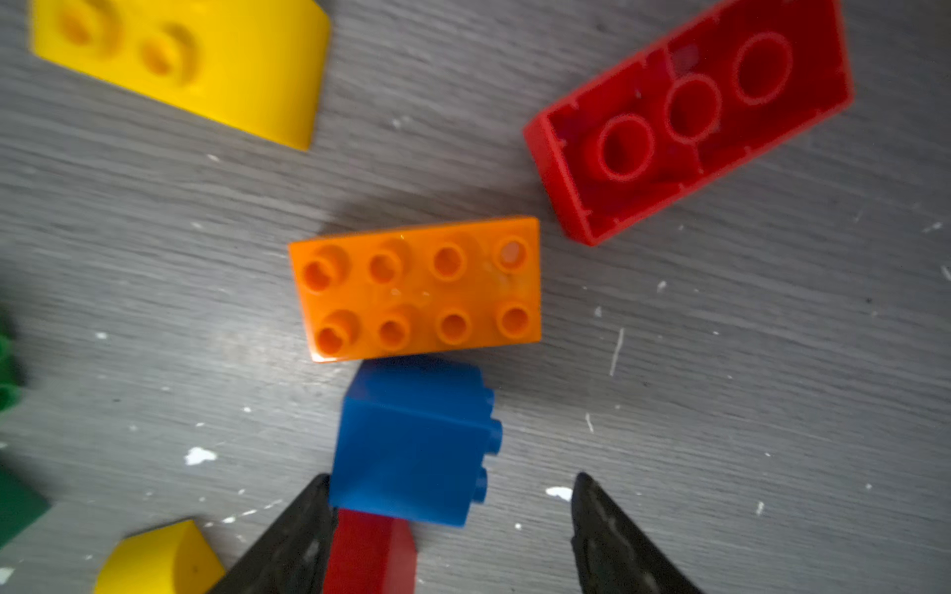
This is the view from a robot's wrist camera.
Relative to where the gripper currently aims, the orange brick at pixel <431, 287> lies 0.8 centimeters to the left and 5.3 centimeters up.
Measured from the fingertips in the gripper frame, the red plastic brick at pixel <744, 77> lies 7.0 centimeters to the right, 9.7 centimeters up and 3.4 centimeters forward.
To bring the jaws onto the blue brick at pixel <421, 429> vertically in the wrist view, the gripper should travel 2.6 centimeters up.
Seen from the wrist camera, the blue brick at pixel <421, 429> is offset from the fingertips by 1.0 centimeters to the left.
The remaining forward travel before the fingers are even with the orange brick at pixel <431, 287> is 1.3 centimeters.
